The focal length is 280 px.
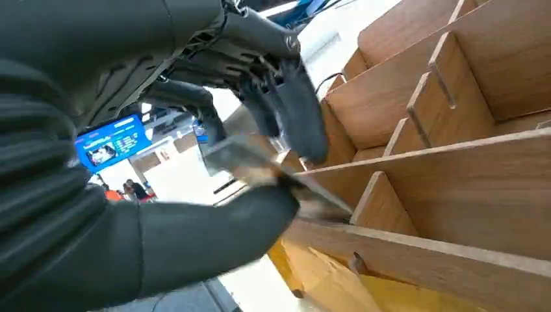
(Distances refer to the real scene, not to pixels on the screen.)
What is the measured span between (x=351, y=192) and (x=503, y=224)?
54 mm

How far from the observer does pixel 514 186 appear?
0.07 metres

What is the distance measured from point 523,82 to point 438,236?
0.08m

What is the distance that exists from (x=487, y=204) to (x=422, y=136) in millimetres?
39

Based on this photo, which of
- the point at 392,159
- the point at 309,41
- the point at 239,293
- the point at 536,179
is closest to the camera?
the point at 536,179

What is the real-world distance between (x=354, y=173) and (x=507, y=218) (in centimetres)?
5.2

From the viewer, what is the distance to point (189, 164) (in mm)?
1599

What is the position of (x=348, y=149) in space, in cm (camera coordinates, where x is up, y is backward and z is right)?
(0.9, -21.7, 5.1)

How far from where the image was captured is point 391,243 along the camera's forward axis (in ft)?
0.25

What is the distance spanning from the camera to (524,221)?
7.6 cm

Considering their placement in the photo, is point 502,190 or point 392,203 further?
point 392,203

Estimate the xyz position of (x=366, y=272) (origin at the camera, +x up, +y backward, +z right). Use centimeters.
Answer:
(-3.9, -9.6, 2.9)

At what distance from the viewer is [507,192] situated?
0.07 metres

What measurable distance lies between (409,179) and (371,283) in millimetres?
39

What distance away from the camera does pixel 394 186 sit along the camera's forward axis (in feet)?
0.34

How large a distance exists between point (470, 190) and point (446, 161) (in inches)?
0.44

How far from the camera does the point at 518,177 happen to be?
71mm

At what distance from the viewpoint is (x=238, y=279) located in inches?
10.30

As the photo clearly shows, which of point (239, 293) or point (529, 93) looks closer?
point (529, 93)

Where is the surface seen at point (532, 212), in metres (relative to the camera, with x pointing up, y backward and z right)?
(-0.014, -0.073, 0.066)

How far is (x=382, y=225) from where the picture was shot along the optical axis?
101 millimetres

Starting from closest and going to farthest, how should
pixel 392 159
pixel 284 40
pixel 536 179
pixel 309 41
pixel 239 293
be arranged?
pixel 536 179
pixel 392 159
pixel 284 40
pixel 239 293
pixel 309 41

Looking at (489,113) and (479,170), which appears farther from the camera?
(489,113)
